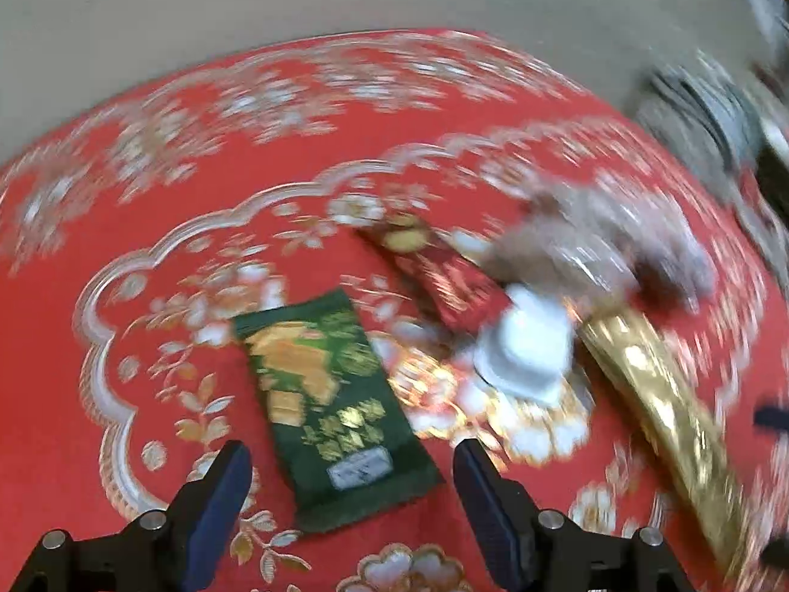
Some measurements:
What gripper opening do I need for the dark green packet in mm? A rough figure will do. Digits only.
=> 47
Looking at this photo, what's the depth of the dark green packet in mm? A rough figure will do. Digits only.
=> 127
